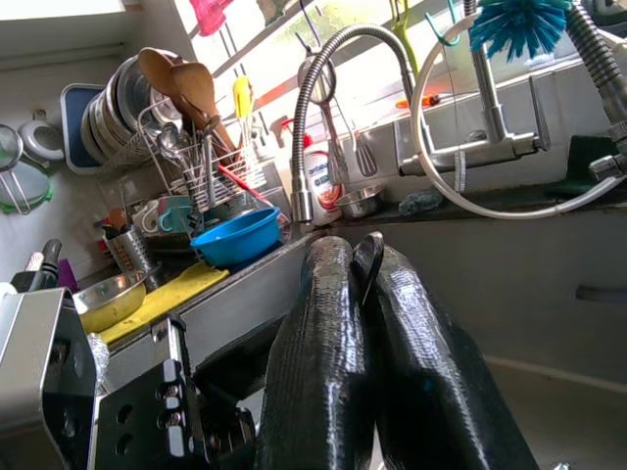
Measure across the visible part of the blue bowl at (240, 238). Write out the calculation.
Real size ≈ 13.6 cm
Edges: (202, 254), (277, 224)
Size in pixels = √((277 − 202)² + (254 − 224)²) = 81 px
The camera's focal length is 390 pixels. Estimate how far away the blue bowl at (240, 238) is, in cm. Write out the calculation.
Depth = focal length × real size ÷ size in pixels = 390 × 13.6 ÷ 81 = 65.5 cm
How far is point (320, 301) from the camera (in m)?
0.066
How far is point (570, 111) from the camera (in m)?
0.412
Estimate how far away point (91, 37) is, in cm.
98.6
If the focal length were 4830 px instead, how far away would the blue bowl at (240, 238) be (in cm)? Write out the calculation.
Depth = focal length × real size ÷ size in pixels = 4830 × 13.6 ÷ 81 = 811.0 cm
